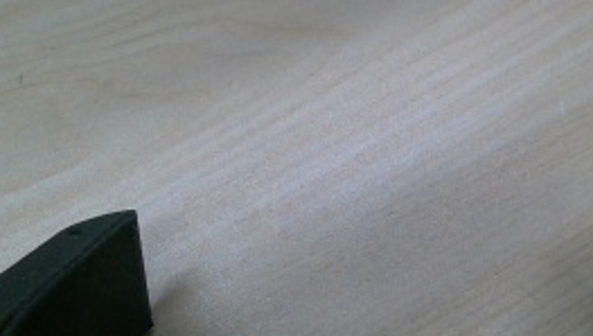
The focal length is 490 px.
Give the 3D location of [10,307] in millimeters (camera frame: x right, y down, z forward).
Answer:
(-34, 17, 59)

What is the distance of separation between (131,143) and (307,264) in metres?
0.05

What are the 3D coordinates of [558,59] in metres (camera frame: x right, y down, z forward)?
(0.072, -0.030, 0.130)

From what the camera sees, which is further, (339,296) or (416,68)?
(416,68)

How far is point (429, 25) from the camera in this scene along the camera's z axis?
138 millimetres

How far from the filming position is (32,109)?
0.13 meters

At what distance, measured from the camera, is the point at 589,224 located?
10.8cm

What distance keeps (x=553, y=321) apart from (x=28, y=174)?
12.6cm

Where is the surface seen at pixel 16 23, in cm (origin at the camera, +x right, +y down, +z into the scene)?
(-7.8, -4.0, 14.8)

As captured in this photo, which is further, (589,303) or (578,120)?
(578,120)

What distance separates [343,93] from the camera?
0.423 feet

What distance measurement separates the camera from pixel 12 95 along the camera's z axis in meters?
0.14

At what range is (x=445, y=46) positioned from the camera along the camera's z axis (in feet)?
0.44

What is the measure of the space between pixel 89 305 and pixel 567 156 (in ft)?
0.36

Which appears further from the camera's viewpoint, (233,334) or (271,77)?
(271,77)

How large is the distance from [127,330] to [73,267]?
0.74 inches

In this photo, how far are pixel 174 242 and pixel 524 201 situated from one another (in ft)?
0.27

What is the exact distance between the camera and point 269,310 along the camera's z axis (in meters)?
0.10

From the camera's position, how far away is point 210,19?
14.4 centimetres

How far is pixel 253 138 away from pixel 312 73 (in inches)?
0.97

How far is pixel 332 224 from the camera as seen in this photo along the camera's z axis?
0.11 metres
